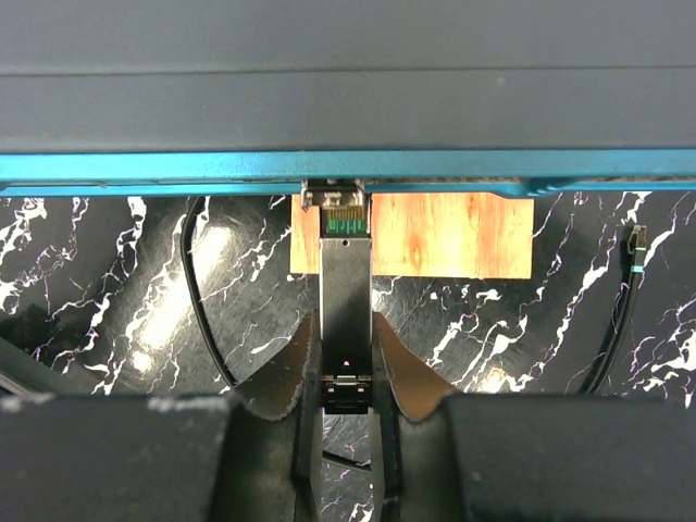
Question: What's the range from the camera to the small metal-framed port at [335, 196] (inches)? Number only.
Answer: 3.9

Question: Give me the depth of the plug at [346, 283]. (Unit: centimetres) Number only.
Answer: 11.7

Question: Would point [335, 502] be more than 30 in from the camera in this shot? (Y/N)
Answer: N

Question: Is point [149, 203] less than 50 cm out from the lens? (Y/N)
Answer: Y

